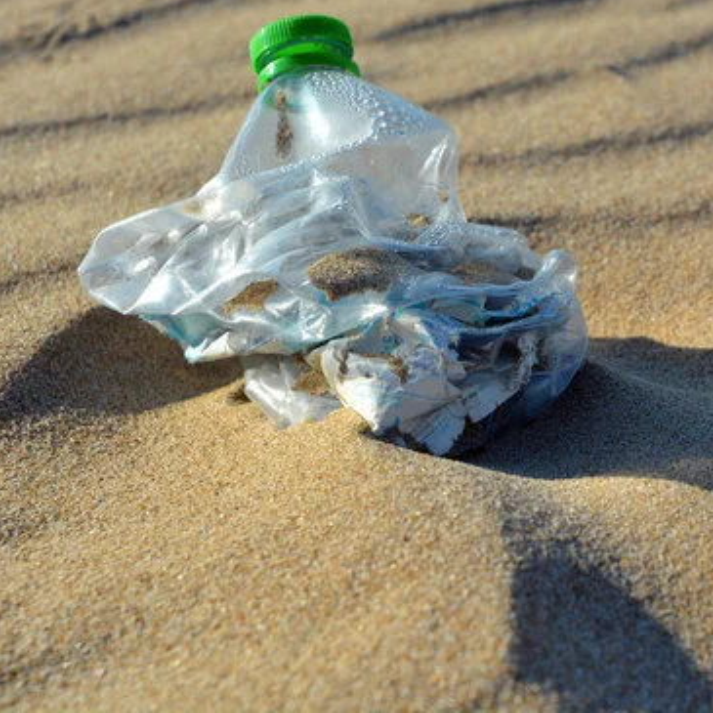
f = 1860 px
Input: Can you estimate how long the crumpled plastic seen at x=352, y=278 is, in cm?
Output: 13.7 centimeters
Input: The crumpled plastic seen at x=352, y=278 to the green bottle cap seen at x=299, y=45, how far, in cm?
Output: 8.1 centimeters
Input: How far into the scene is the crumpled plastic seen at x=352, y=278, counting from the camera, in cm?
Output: 51.7 centimeters
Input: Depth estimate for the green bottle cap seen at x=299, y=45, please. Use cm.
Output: 55.2 centimeters
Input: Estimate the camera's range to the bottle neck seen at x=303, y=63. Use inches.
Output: 21.8 inches
